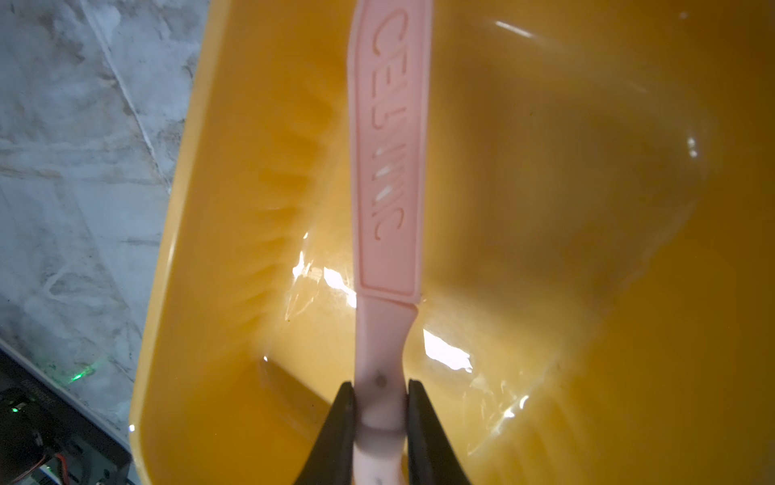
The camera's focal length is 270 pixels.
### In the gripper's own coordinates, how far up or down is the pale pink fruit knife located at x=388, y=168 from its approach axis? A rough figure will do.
7 cm up.

